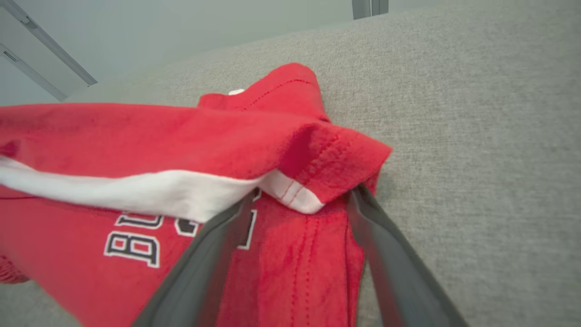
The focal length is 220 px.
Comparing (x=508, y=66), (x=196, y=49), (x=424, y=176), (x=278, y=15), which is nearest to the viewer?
(x=424, y=176)

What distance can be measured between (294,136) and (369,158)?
0.03 meters

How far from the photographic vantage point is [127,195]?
0.305ft

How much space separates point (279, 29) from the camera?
1.761ft

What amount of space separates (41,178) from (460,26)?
29.0 cm

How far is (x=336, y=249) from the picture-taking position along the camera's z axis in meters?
0.09

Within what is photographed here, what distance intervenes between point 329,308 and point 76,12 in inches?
38.09

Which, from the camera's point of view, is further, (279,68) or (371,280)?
(279,68)

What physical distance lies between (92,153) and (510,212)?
0.631 ft

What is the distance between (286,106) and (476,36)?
146 millimetres

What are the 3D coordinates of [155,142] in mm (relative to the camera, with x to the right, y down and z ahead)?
(-68, -10, 112)

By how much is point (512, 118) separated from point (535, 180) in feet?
0.11

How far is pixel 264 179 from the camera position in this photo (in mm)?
97

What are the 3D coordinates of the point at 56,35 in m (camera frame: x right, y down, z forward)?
(-0.787, -0.428, 0.699)

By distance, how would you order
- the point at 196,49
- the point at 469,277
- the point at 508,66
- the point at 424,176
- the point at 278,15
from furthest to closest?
the point at 196,49
the point at 278,15
the point at 508,66
the point at 424,176
the point at 469,277

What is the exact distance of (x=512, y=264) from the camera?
2.90 inches

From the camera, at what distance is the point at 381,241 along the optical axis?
72mm

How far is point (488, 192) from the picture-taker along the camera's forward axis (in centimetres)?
8.9

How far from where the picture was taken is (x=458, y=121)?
111 mm

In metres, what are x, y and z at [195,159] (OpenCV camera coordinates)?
(-0.037, -0.001, 0.086)

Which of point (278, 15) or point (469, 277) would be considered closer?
point (469, 277)

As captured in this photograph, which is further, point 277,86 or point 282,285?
point 277,86

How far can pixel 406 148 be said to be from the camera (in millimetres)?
111
